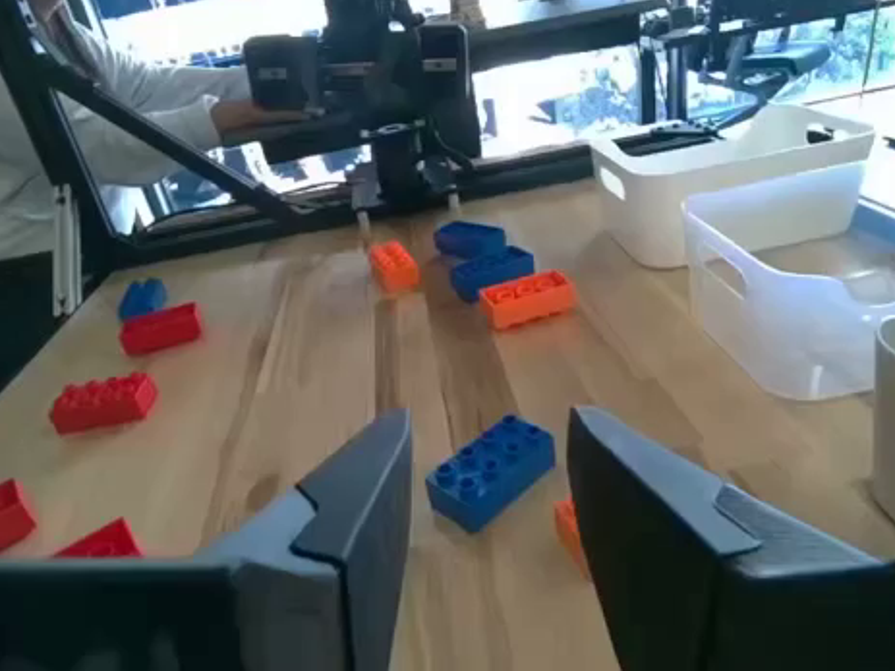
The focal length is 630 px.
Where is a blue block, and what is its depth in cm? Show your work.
Pixel: (488, 466)
Edges: (440, 514), (542, 428)
Span in the image = √((542 - 440)² + (514 - 428)²) = 133 px
True span ≈ 6.9 cm
Distance from the camera = focal length · true span / span in the image = 630 · 6.9 / 133 = 32.7 cm
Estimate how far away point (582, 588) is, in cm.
26.5
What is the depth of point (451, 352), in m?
0.45
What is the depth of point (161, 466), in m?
0.39
